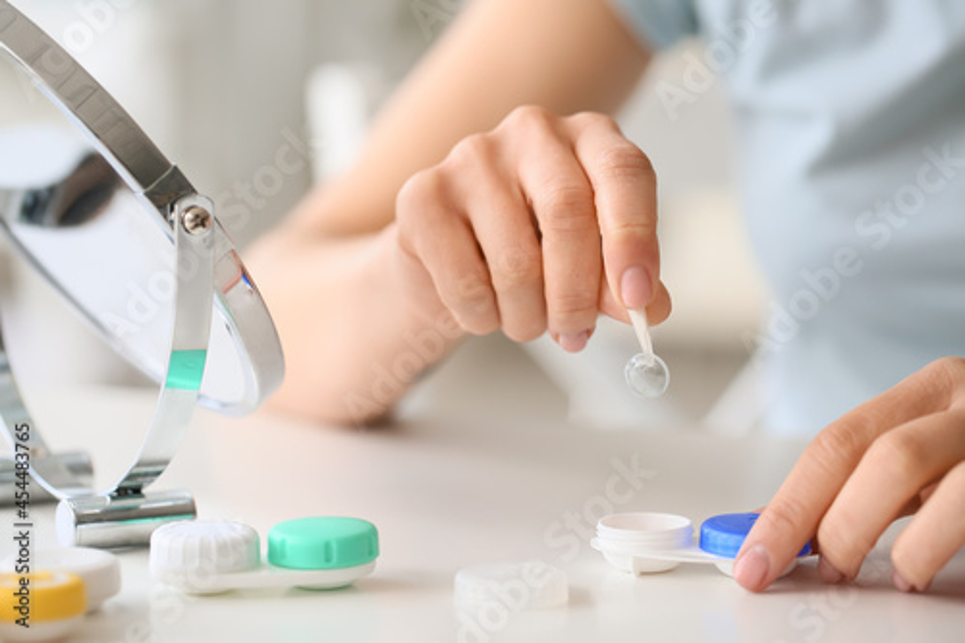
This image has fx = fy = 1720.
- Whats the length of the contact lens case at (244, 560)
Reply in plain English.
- Measured along its longest side, the contact lens case at (244, 560) is about 6.2 centimeters.
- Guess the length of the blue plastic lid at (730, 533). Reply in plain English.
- The maximum extent of the blue plastic lid at (730, 533) is roughly 3.1 centimeters.
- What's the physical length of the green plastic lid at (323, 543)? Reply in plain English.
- At its longest, the green plastic lid at (323, 543) measures roughly 3.0 centimeters.
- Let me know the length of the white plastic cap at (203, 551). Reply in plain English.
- The overall length of the white plastic cap at (203, 551) works out to 3.0 centimeters.
